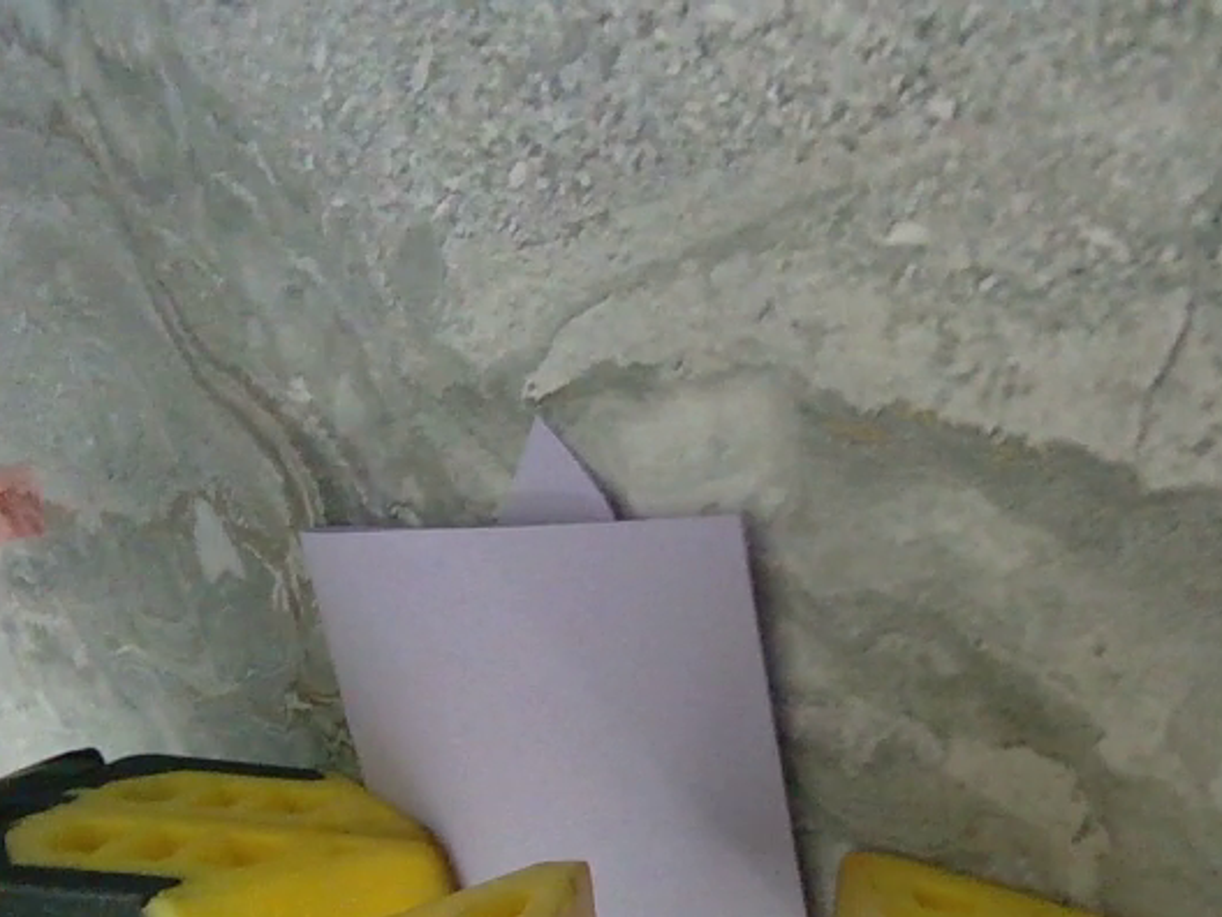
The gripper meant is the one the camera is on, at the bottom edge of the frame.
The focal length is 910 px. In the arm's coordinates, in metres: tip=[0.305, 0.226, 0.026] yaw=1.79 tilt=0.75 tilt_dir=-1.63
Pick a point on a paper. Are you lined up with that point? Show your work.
Paper: pixel (554, 684)
Where the gripper would land if it went straight down: (764, 870)
Gap right in the picture ≈ -0.032 m
Gap up in the picture ≈ 0.014 m
Picture right, in the arm's axes = (cos(yaw), sin(yaw)) = (cos(1.79), sin(1.79)) = (-0.217, 0.976)
Picture up, in the arm's axes = (-sin(yaw), cos(yaw)) = (-0.976, -0.217)
Move = gap right × picture right + gap up × picture up = -0.032 × (-0.217, 0.976) + 0.014 × (-0.976, -0.217) = (-0.007, -0.034) m
New position = tip + move = (0.305, 0.226) + (-0.007, -0.034) = (0.298, 0.192) m
Length of the move = √((-0.007)² + (-0.034)²) = 0.035 m
Lined up (within 0.02 m)? 0.035 ≥ 0.02, so no
